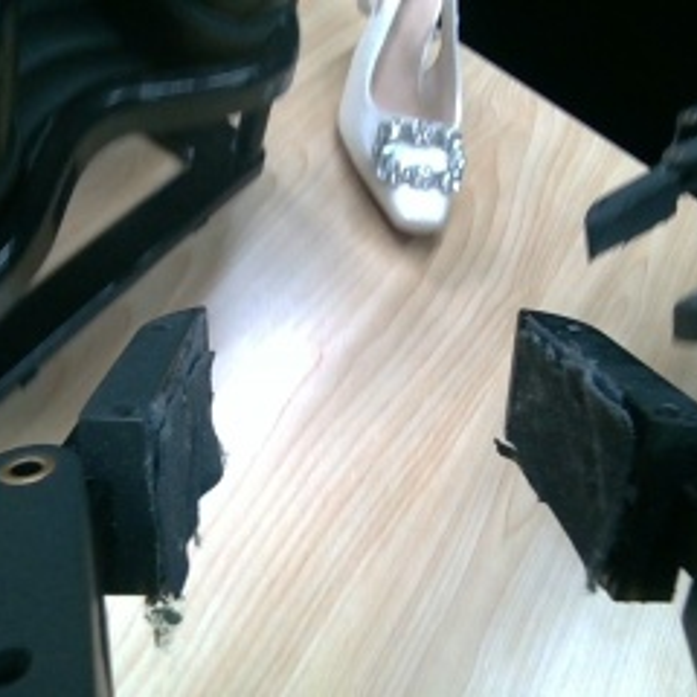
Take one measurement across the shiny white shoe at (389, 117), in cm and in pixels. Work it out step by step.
Real size ≈ 7.9 cm
Endpoints: (338, 117), (460, 117)
Apparent size = 460 - 338 = 122 px
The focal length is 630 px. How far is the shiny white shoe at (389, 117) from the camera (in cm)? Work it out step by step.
Depth = focal length * real size / apparent size = 630 * 7.9 / 122 = 40.8 cm
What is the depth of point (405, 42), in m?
0.43
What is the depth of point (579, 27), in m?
1.08
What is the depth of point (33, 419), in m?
0.28
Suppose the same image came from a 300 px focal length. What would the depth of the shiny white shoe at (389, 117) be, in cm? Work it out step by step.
Depth = focal length * real size / apparent size = 300 * 7.9 / 122 = 19.4 cm
